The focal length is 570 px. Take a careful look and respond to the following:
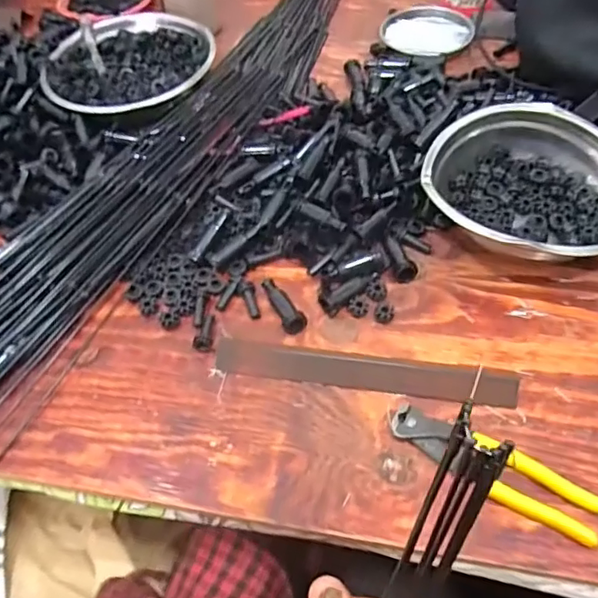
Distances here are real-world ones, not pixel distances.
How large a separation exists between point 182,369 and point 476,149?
38.9 centimetres

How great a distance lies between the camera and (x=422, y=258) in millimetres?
581

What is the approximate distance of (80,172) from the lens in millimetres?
667

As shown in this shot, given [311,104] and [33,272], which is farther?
[311,104]

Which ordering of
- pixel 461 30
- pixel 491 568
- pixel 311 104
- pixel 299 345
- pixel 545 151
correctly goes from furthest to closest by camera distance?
pixel 461 30
pixel 311 104
pixel 545 151
pixel 299 345
pixel 491 568

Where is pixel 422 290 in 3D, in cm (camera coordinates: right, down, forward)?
(12.3, -0.9, 56.0)

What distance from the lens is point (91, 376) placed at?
1.766 feet

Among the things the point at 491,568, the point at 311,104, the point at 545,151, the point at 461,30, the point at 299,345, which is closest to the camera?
the point at 491,568

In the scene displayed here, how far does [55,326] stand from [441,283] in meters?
0.381

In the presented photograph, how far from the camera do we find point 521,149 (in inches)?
24.86

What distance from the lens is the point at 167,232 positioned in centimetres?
61.2

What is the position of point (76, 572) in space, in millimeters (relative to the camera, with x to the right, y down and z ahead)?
(-324, 399, 861)

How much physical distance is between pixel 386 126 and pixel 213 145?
207 millimetres

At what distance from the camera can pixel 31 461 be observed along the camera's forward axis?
1.638 feet

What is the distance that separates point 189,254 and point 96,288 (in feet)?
0.323

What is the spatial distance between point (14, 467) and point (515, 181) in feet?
1.832

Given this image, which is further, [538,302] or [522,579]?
[538,302]

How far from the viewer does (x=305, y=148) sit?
0.651m

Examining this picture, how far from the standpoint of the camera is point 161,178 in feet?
2.085

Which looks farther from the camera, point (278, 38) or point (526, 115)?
point (278, 38)

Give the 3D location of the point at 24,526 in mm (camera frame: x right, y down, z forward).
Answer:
(-406, 334, 871)

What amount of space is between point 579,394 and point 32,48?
2.664 feet

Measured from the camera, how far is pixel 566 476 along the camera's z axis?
1.474 feet
